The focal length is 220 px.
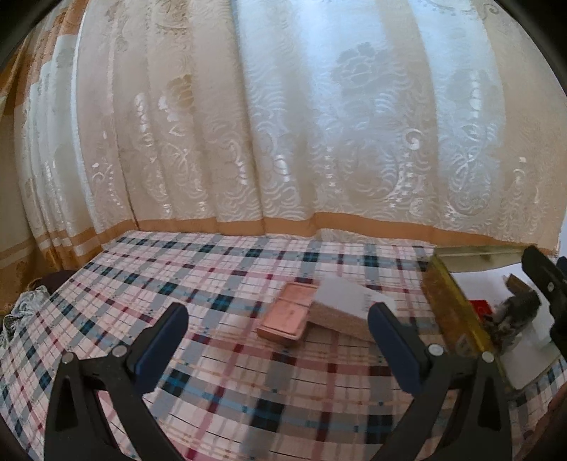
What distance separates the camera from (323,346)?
0.576 feet

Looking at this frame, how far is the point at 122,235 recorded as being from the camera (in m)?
0.43

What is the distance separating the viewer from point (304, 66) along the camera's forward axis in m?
0.23

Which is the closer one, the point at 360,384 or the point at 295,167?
the point at 360,384

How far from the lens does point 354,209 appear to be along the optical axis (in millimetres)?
322

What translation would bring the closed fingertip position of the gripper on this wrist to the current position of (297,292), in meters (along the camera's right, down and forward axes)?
(0.021, 0.016, 0.089)

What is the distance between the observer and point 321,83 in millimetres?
248

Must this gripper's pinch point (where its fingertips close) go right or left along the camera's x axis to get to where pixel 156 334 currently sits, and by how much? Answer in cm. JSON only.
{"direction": "left", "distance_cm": 4.9}

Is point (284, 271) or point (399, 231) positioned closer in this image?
point (284, 271)

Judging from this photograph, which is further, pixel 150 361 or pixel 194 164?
pixel 194 164

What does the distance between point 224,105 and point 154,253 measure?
0.27 m

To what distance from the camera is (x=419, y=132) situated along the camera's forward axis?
21.1 cm

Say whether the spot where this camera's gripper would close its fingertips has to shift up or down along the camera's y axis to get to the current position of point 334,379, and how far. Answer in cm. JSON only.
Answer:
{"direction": "down", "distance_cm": 7.4}

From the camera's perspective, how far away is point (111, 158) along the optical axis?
34.2cm

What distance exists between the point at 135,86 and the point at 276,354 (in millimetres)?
472

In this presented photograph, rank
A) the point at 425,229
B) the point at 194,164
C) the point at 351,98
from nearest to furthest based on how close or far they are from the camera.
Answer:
the point at 351,98 < the point at 425,229 < the point at 194,164

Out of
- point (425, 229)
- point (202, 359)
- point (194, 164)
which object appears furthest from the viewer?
point (194, 164)

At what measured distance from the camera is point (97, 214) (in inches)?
15.73

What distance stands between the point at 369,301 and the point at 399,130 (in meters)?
0.22

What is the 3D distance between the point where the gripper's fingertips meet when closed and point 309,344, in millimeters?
80

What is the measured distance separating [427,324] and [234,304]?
8.34 inches

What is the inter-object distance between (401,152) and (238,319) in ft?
0.95

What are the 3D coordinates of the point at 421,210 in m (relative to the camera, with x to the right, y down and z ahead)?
(0.220, -0.050, 0.275)

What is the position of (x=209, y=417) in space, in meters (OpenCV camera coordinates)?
(-0.051, 0.132, 0.118)

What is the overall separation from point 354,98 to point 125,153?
16.67 inches

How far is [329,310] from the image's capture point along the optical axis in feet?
0.55

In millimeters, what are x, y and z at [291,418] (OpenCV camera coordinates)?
(10, 127, 119)
